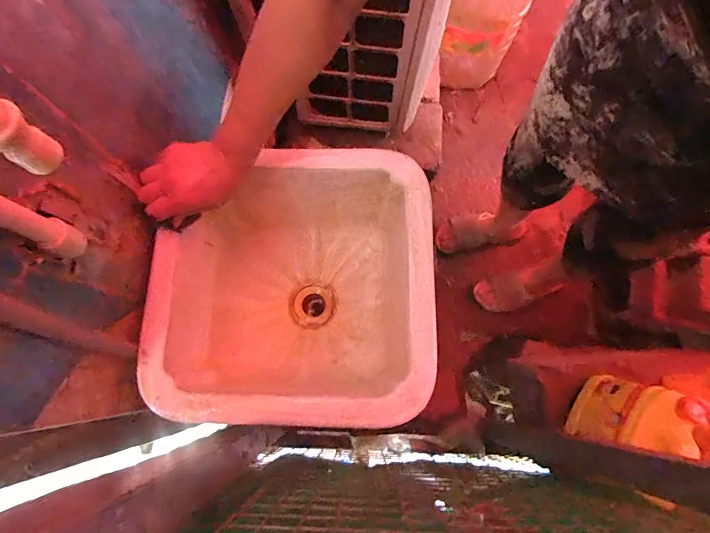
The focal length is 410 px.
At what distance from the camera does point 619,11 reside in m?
0.455

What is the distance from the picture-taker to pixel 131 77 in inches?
18.14

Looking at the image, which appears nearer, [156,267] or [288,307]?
[156,267]

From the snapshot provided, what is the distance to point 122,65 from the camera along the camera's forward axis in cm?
44.5

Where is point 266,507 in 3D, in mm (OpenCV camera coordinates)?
(-97, 262, 442)

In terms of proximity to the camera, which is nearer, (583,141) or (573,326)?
(583,141)

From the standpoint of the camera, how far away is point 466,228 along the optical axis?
110.4 cm

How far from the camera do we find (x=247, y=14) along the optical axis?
664 mm

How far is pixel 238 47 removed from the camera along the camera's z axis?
0.693 m

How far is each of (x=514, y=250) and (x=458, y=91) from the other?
1.634 feet

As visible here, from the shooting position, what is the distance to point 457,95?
1209mm

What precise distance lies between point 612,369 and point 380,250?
486mm

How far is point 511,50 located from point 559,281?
68.4 centimetres

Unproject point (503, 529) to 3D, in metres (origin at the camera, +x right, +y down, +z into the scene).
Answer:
(0.147, 0.260, 0.403)

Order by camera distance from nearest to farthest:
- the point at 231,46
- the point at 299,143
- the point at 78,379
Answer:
the point at 78,379 < the point at 231,46 < the point at 299,143

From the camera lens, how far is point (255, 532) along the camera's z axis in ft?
1.184

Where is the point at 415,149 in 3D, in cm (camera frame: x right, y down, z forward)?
(14.6, -28.1, 97.4)

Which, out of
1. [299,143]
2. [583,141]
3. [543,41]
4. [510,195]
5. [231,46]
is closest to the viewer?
[583,141]

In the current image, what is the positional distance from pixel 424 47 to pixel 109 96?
21.54 inches

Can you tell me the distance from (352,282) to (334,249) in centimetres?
6.5

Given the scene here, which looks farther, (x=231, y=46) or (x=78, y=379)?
(x=231, y=46)

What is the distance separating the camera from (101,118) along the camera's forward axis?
1.338 ft

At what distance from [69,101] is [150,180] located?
11.7 cm
